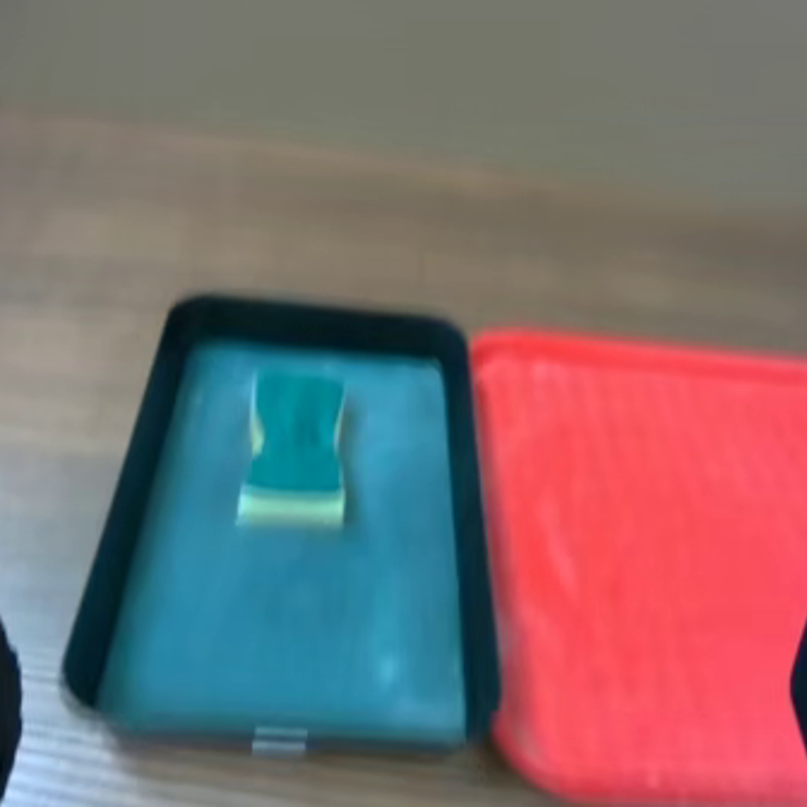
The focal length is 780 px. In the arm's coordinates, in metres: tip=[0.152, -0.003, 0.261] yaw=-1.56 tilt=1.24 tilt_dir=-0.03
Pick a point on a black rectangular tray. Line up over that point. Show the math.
Black rectangular tray: at (265, 637)
Going straight down, the gripper lands: below the picture
Offset right in the picture ≈ -0.031 m
Offset up in the picture ≈ 0.130 m
Picture right, in the arm's axes = (cos(yaw), sin(yaw)) = (cos(-1.56), sin(-1.56)) = (0.011, -1.000)
Picture up, in the arm's axes = (-sin(yaw), cos(yaw)) = (1.000, 0.011)
Move = offset right * picture right + offset up * picture up = -0.031 * (0.011, -1.000) + 0.130 * (1.000, 0.011) = (0.130, 0.032) m
Goal = tip + move = (0.152, -0.003) + (0.130, 0.032) = (0.282, 0.029) m
Length of the move = sqrt(0.130^2 + 0.032^2) = 0.134 m
Lined up before the move (within 0.02 m)? 0.134 >= 0.02, so no
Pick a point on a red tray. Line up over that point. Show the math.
Red tray: at (724, 486)
Going straight down, the gripper lands: below the picture
Offset right in the picture ≈ 0.236 m
Offset up in the picture ≈ 0.250 m
Picture right, in the arm's axes = (cos(yaw), sin(yaw)) = (cos(-1.56), sin(-1.56)) = (0.011, -1.000)
Picture up, in the arm's axes = (-sin(yaw), cos(yaw)) = (1.000, 0.011)
Move = offset right * picture right + offset up * picture up = 0.236 * (0.011, -1.000) + 0.250 * (1.000, 0.011) = (0.253, -0.233) m
Goal = tip + move = (0.152, -0.003) + (0.253, -0.233) = (0.405, -0.236) m
Length of the move = sqrt(0.253^2 + (-0.233)^2) = 0.344 m
Lined up before the move (within 0.02 m)? 0.344 >= 0.02, so no
